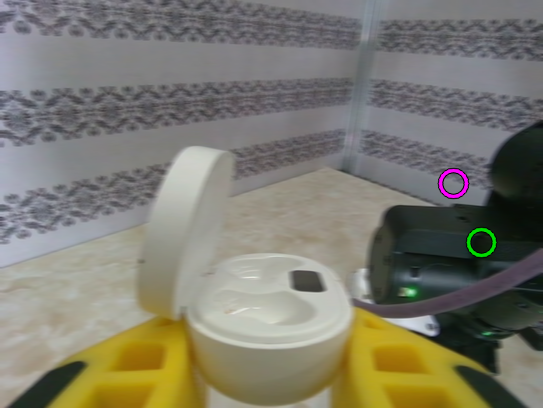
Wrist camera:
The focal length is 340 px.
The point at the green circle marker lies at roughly 8.0 in from the camera.
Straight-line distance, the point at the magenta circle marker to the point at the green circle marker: 26.3 in.
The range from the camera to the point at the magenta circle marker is 31.0 in.
